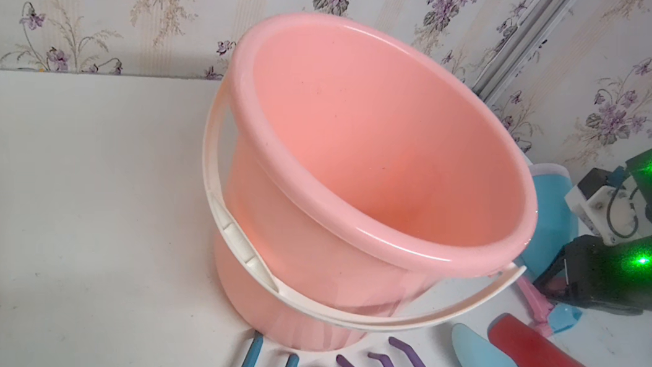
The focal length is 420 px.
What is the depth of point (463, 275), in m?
0.218
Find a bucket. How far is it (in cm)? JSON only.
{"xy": [443, 211], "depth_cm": 34.2}
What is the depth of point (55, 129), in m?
0.400
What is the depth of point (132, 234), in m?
0.365
